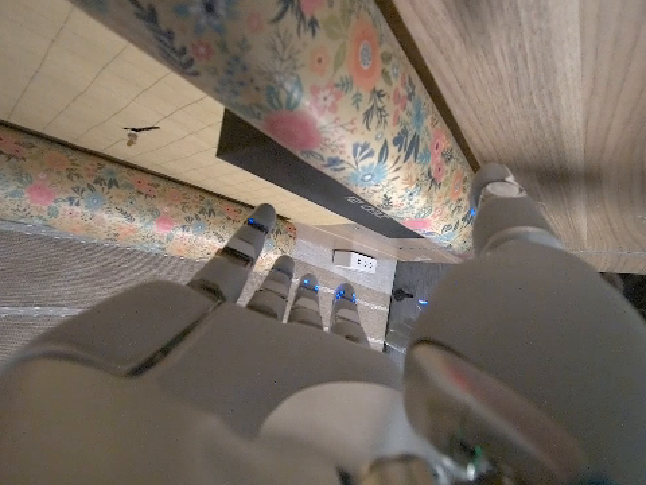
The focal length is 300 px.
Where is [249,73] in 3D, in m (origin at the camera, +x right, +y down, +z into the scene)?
(-0.021, -0.046, 0.092)

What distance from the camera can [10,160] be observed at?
341 millimetres

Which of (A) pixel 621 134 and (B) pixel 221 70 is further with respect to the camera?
(A) pixel 621 134

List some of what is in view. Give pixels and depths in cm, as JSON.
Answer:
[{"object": "tube", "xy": [355, 81], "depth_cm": 10.8}]

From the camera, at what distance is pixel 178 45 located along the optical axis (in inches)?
3.33

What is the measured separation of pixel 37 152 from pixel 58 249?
7.76 inches

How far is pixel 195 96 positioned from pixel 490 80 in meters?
0.202

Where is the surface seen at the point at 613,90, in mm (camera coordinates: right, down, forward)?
(158, -76, 153)

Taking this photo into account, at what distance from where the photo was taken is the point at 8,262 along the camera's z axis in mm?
461

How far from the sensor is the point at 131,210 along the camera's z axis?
409 millimetres

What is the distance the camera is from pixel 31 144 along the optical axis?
358 mm

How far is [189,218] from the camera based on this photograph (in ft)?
1.495

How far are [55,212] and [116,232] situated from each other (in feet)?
0.199

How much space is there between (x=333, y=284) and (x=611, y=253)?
66.3 cm

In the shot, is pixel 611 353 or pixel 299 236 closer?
pixel 611 353

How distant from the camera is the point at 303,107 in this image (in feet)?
0.342

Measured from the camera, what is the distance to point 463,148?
23.5 cm

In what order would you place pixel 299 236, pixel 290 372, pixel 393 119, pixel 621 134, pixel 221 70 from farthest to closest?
pixel 299 236 → pixel 621 134 → pixel 393 119 → pixel 221 70 → pixel 290 372
